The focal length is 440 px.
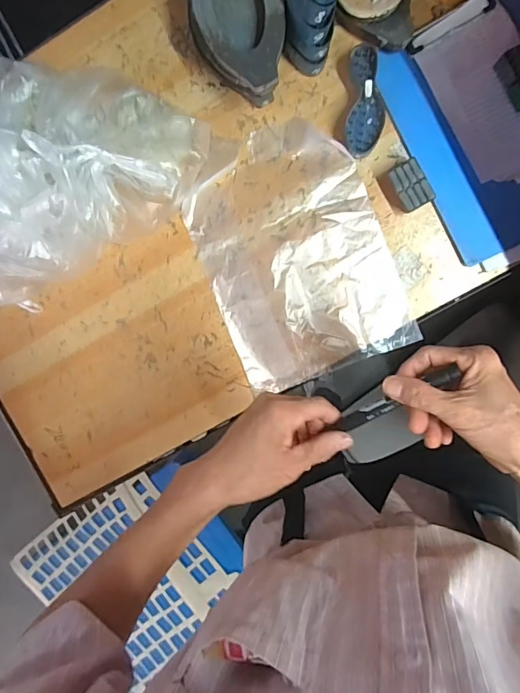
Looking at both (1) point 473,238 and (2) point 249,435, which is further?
(1) point 473,238

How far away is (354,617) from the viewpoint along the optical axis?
31.5cm

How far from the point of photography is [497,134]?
1.794 ft

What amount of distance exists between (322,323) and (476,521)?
0.335m

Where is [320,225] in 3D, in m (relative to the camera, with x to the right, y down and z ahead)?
(0.086, -0.174, 0.605)

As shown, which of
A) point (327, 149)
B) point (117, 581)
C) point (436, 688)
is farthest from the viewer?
point (327, 149)

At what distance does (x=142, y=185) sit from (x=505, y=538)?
646mm

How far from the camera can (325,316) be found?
2.061ft

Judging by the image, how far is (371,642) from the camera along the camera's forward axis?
287 mm

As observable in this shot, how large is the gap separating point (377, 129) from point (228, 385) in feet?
1.347

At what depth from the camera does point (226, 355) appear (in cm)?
65.4

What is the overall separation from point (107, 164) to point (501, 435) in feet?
1.699

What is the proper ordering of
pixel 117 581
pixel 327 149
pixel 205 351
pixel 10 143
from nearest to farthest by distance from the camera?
1. pixel 117 581
2. pixel 10 143
3. pixel 327 149
4. pixel 205 351

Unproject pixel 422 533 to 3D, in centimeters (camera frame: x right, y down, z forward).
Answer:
(13.6, 15.4, 38.6)

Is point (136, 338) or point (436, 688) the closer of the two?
point (436, 688)

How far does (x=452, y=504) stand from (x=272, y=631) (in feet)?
1.405

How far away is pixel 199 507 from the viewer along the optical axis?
383 millimetres

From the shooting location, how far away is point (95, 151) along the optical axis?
0.516 m

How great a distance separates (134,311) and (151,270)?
6.7cm

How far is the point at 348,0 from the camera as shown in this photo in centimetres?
50.0

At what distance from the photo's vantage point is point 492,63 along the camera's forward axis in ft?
1.722

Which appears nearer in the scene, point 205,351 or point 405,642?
point 405,642

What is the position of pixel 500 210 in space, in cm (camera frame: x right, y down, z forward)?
(32.6, -18.6, 57.3)
